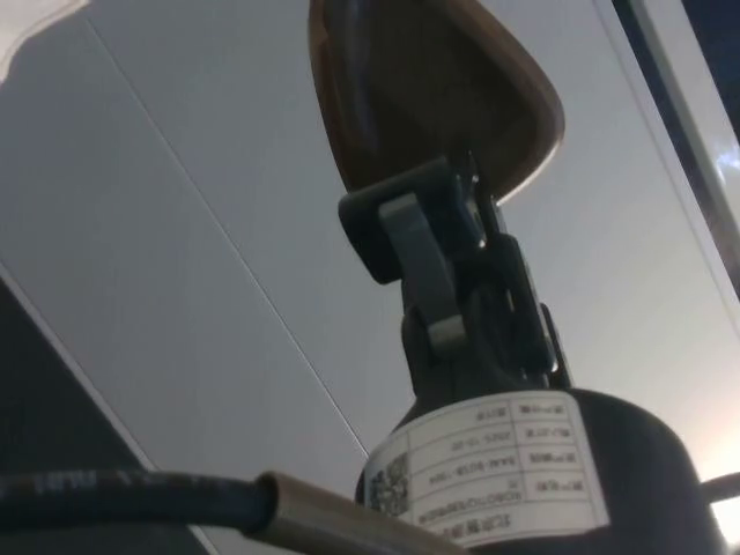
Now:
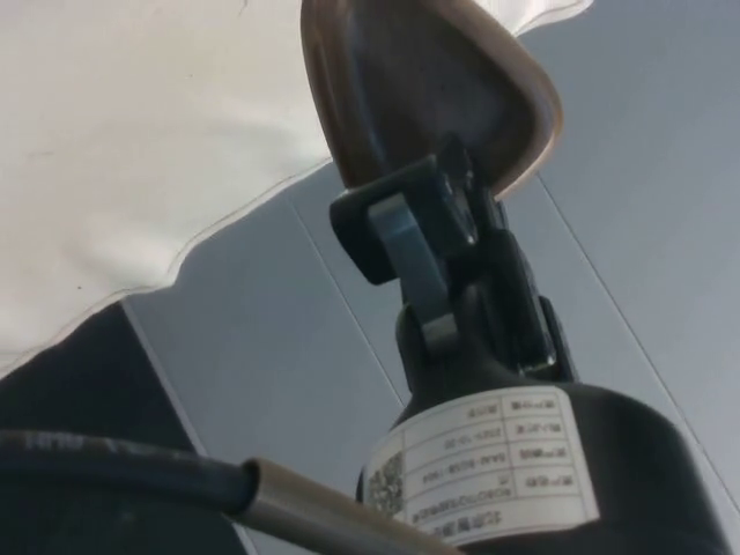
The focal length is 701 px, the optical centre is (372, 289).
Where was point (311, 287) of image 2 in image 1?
[107, 91]
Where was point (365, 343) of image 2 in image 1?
[171, 149]
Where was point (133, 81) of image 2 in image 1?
out of view
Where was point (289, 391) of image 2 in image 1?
[93, 200]
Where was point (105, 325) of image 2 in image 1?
out of view
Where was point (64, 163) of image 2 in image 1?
out of view
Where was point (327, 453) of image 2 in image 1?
[140, 258]
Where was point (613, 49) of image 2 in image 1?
out of view
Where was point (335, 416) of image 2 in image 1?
[145, 223]
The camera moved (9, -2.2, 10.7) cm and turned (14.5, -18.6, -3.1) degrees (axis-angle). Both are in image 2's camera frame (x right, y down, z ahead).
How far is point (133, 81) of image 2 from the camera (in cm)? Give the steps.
Same point in image 1: out of view, so can't triangulate
Depth ≈ 35.3 cm
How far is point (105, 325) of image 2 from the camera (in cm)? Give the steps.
Same point in image 1: out of view, so can't triangulate
Depth ≈ 144.9 cm
